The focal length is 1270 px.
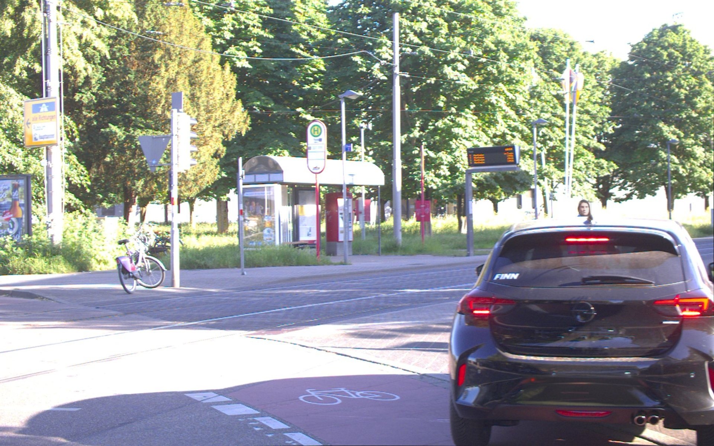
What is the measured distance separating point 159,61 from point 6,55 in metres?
5.98

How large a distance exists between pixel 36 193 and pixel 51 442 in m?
26.3

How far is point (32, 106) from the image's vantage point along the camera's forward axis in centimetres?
3845

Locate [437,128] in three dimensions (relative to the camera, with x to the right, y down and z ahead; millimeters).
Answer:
(3494, -3736, 53453)

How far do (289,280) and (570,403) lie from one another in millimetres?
19702

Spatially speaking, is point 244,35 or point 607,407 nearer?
point 607,407

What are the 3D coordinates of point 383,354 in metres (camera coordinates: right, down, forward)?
(0.30, 1.41, 13.26)

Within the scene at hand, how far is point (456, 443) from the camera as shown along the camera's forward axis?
7591mm

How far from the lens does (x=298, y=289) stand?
79.8ft

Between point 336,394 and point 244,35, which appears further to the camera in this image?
point 244,35

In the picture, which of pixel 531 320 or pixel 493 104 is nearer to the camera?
pixel 531 320

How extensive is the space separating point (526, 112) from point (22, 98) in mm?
23099

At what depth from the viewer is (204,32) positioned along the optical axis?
137 feet

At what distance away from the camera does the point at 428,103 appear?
52.0 metres

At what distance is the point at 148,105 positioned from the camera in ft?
136

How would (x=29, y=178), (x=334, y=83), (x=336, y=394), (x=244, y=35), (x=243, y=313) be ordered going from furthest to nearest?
1. (x=334, y=83)
2. (x=244, y=35)
3. (x=29, y=178)
4. (x=243, y=313)
5. (x=336, y=394)

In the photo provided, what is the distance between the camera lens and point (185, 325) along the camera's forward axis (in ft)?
56.4

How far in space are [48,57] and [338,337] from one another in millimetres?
24762

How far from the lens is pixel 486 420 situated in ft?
23.5

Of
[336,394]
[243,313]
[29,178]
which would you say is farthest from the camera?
[29,178]

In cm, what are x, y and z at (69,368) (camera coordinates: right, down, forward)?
(-283, 148, 1266)

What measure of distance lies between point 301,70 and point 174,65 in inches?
551

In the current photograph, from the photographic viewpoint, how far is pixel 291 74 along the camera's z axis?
52572 mm
